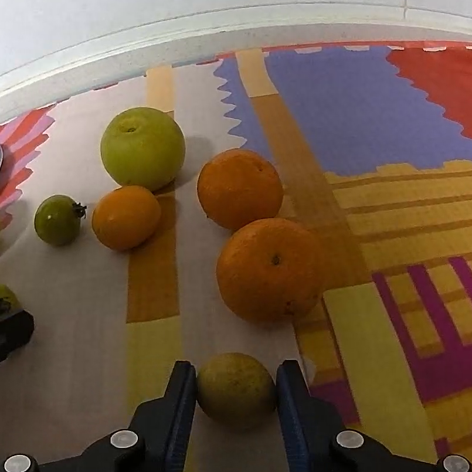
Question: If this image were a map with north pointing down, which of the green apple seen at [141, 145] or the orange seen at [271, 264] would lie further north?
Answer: The orange

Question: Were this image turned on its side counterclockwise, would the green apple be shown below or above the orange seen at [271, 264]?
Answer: Below

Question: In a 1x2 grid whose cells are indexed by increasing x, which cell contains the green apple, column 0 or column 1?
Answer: Column 0

